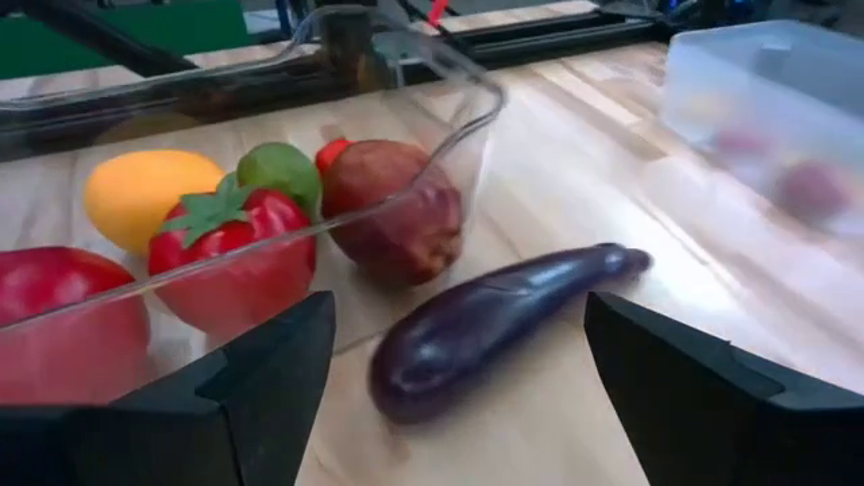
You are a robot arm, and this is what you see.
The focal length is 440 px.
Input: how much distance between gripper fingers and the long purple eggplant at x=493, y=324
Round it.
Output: It measures 7 centimeters.
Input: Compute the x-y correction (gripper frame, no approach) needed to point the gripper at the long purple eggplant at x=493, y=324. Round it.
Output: Go 2 centimeters right and 4 centimeters down.
